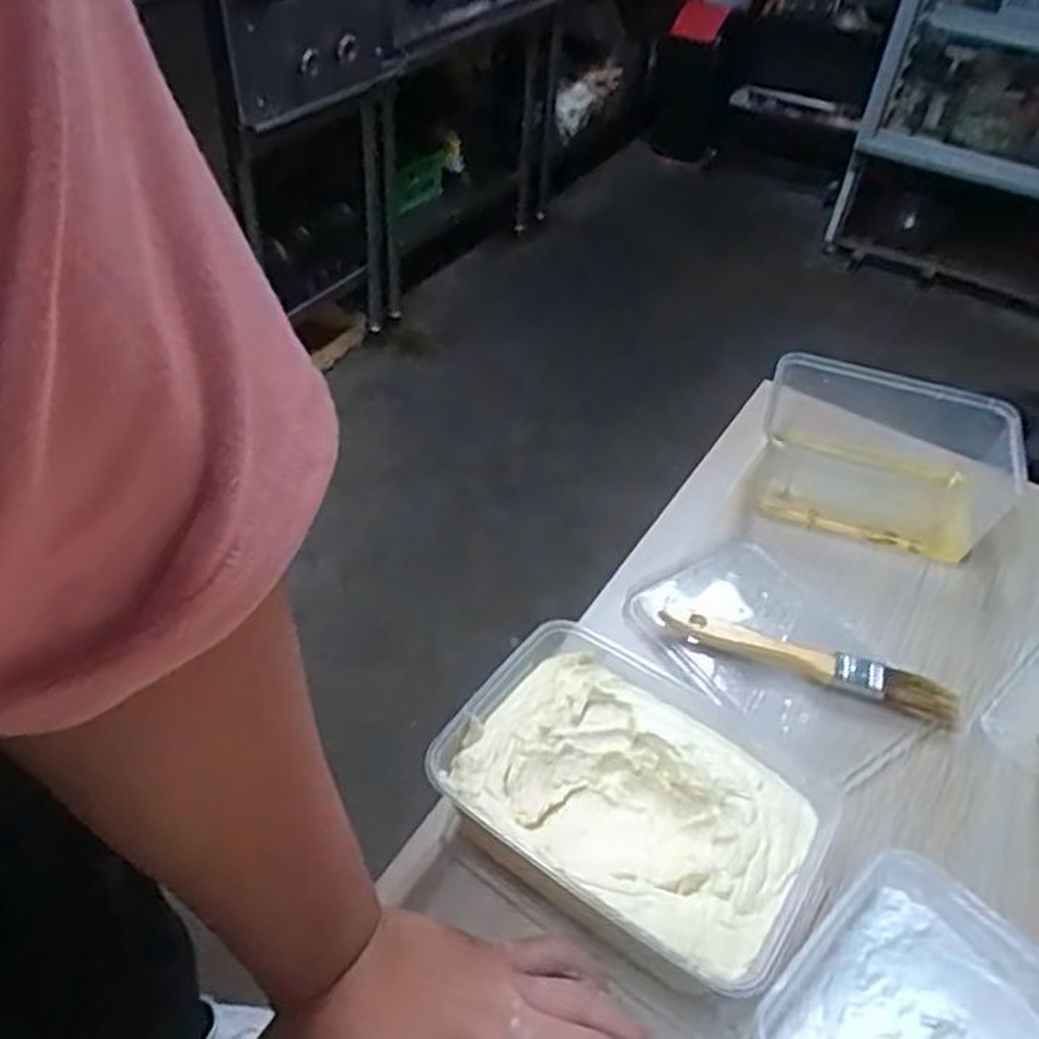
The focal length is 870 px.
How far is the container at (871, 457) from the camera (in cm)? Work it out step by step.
Edges: (764, 416), (1028, 483)
Physical size ≈ 19.9 cm
Apparent size = √((1028 − 764)² + (483 − 416)²) = 272 px
Distance from the camera = focal length × physical size / apparent size = 870 × 19.9 / 272 = 63.7 cm
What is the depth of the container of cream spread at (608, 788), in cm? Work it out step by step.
Edges: (477, 689), (797, 920)
Physical size ≈ 19.3 cm
Apparent size = √((797 − 477)² + (920 − 689)²) = 395 px
Distance from the camera = focal length × physical size / apparent size = 870 × 19.3 / 395 = 42.5 cm
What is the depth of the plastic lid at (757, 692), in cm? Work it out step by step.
Edges: (671, 571), (895, 759)
Physical size ≈ 18.2 cm
Apparent size = √((895 − 671)² + (759 − 571)²) = 292 px
Distance from the camera = focal length × physical size / apparent size = 870 × 18.2 / 292 = 54.2 cm
